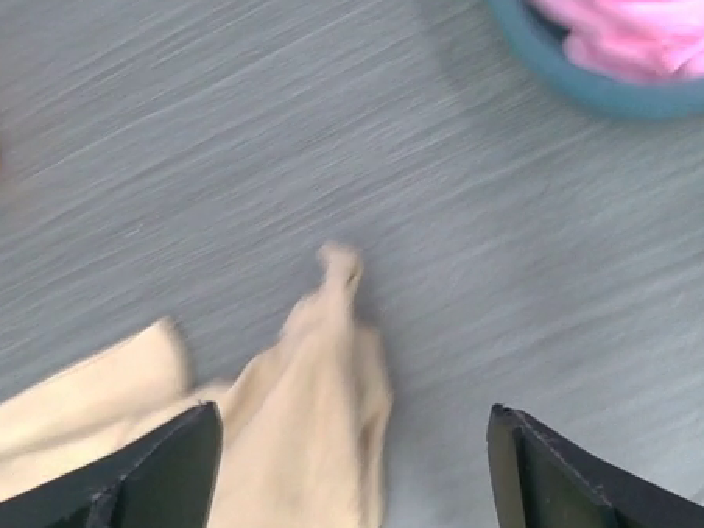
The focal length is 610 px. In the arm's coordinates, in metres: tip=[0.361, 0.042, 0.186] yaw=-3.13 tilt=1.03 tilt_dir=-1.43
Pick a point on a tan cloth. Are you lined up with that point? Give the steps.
Tan cloth: pixel (298, 502)
Spot straight below the gripper: (429, 432)
Offset right in the image: about -0.065 m
Offset up in the image: about -0.036 m
Image right, in the arm's axes = (cos(yaw), sin(yaw)) = (cos(-3.13), sin(-3.13)) = (-1.000, -0.012)
Image up, in the arm's axes = (-sin(yaw), cos(yaw)) = (0.012, -1.000)
Move = offset right * image right + offset up * image up = -0.065 * (-1.000, -0.012) + (-0.036) * (0.012, -1.000) = (0.065, 0.037) m
New position = tip + move = (0.361, 0.042) + (0.065, 0.037) = (0.426, 0.079) m
Distance to move = sqrt(0.065^2 + 0.037^2) = 0.075 m
Lined up (within 0.02 m)? 0.075 >= 0.02, so no
